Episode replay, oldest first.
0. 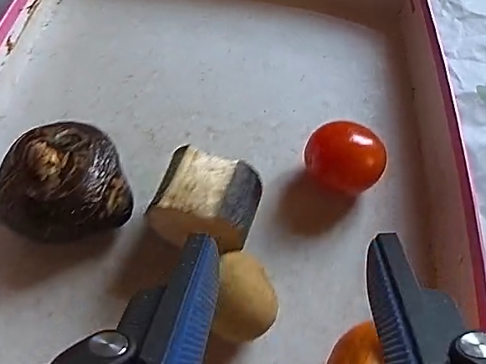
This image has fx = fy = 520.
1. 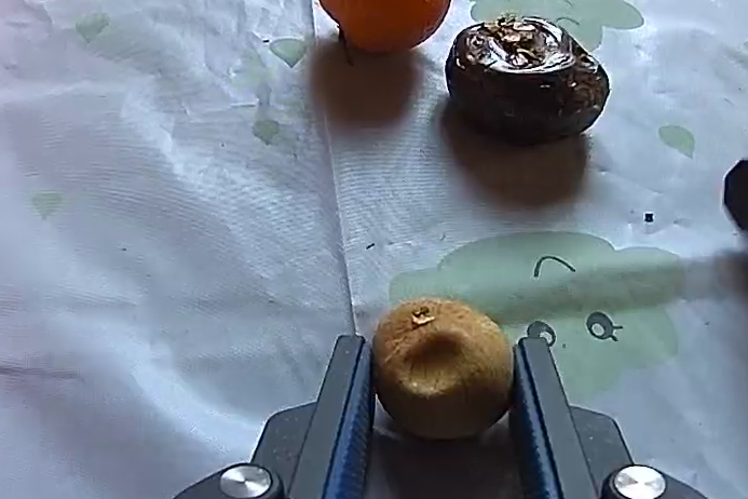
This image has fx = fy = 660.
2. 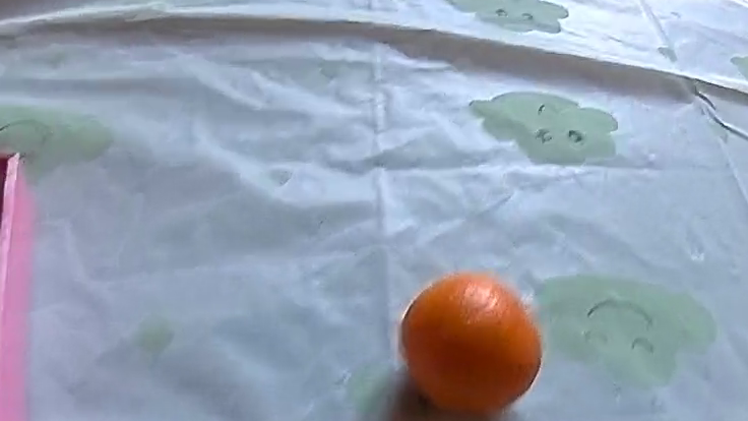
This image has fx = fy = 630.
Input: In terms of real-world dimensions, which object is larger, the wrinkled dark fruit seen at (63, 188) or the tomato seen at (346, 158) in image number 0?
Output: the wrinkled dark fruit
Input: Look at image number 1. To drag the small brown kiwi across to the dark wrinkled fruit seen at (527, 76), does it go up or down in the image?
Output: up
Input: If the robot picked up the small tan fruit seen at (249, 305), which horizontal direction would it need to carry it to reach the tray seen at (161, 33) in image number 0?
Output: left
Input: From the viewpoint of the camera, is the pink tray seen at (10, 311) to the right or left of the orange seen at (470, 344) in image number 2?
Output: left
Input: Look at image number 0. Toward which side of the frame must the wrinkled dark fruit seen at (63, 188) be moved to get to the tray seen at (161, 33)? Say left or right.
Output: right
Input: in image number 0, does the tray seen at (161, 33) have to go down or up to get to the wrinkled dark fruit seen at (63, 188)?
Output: down
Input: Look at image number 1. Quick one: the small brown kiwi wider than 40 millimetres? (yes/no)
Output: no
